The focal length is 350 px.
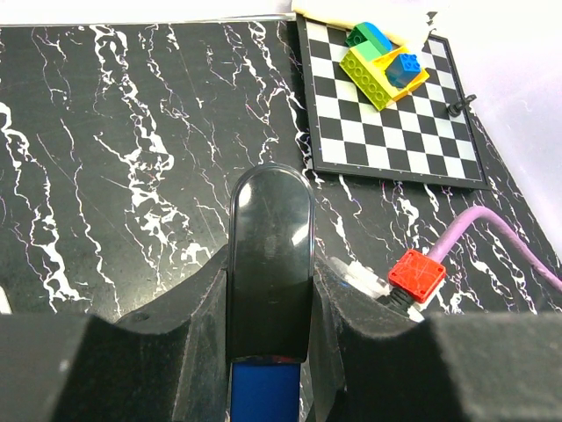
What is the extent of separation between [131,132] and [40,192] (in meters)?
0.12

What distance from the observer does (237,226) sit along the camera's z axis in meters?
0.11

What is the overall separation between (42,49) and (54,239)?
9.15 inches

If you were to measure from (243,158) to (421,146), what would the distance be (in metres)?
0.28

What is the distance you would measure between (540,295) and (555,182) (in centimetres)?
19.9

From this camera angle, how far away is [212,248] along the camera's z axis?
1.272 feet

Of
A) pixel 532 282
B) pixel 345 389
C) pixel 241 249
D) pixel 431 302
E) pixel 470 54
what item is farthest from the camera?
pixel 470 54

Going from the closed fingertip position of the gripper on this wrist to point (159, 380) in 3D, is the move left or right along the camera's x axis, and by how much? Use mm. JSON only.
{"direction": "left", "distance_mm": 18}

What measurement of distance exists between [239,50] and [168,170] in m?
0.22

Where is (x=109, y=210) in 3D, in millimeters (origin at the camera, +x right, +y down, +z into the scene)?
(-176, -3, 365)

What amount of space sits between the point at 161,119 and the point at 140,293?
0.21m

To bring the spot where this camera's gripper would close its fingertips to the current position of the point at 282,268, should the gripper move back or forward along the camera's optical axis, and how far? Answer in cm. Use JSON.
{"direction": "back", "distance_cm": 4.0}

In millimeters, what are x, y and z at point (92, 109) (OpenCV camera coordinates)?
(-211, -121, 395)

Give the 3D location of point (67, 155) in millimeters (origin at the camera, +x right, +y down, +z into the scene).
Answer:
(-224, -63, 368)

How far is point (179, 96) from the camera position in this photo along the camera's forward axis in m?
0.44

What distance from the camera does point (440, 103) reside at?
0.58 meters

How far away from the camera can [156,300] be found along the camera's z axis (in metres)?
0.09

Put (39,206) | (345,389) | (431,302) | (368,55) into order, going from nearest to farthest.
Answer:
1. (345,389)
2. (39,206)
3. (431,302)
4. (368,55)

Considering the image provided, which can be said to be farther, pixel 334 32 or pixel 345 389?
pixel 334 32

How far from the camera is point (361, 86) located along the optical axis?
519 millimetres

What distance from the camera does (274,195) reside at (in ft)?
0.36

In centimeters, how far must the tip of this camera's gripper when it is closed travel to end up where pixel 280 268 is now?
4.0

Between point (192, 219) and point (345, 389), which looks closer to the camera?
point (345, 389)

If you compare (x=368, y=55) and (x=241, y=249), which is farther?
(x=368, y=55)

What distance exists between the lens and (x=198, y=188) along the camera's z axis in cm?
40.6

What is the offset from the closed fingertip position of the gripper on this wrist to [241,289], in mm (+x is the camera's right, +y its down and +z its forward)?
(-9, 6, -42)

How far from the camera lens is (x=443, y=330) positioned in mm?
33
